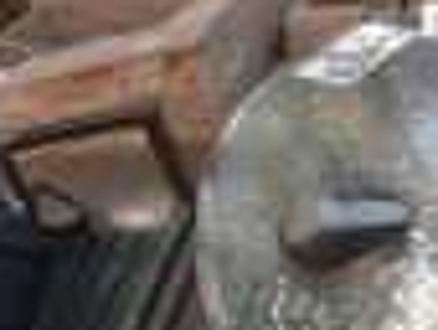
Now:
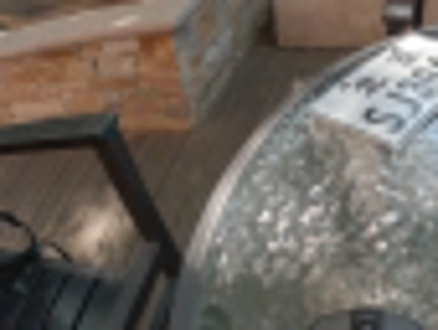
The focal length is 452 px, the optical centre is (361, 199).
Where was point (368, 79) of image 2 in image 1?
[332, 52]
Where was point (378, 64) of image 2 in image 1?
[341, 43]
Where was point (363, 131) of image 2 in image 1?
[327, 83]
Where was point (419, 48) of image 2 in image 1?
[372, 31]
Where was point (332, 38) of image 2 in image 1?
hidden
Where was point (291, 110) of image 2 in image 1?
[279, 75]
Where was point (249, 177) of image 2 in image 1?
[252, 109]
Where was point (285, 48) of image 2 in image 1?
hidden
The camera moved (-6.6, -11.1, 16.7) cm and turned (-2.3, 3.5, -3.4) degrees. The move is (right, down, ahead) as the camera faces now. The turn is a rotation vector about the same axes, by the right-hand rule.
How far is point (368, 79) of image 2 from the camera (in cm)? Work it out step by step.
In image 1: (332, 52)
Lens distortion: too large to triangulate
Depth ~ 38.8 cm
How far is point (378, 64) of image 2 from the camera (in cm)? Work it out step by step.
In image 1: (341, 43)
Lens distortion: too large to triangulate
Depth ~ 40.9 cm
